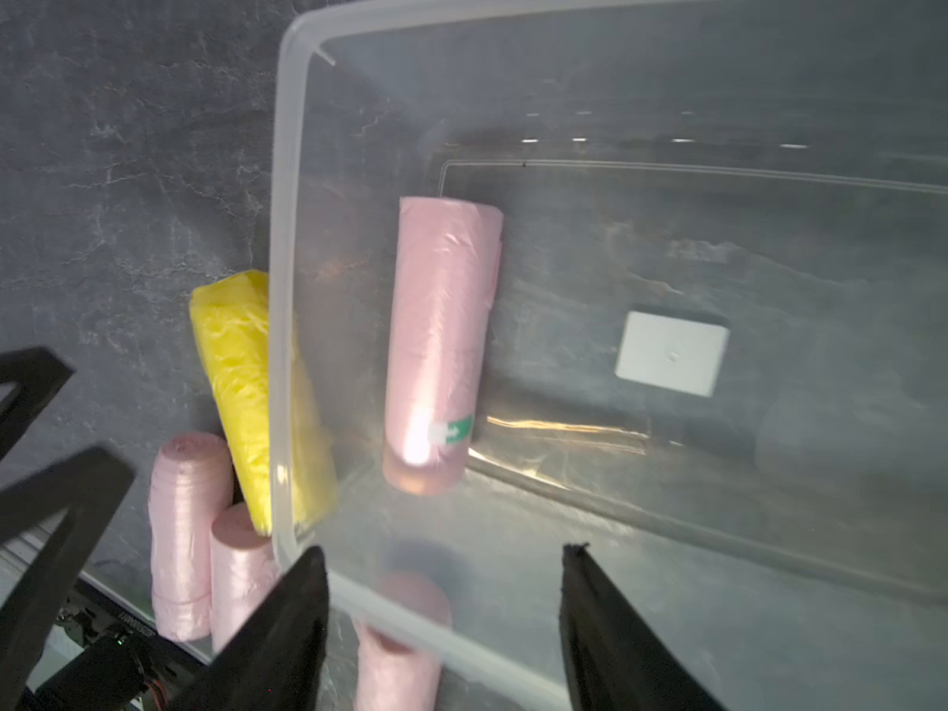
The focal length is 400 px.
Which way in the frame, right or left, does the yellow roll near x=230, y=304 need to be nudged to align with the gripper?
right
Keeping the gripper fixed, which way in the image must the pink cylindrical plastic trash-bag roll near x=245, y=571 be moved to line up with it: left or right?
right
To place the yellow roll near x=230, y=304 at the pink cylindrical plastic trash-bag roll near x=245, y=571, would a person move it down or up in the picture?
down
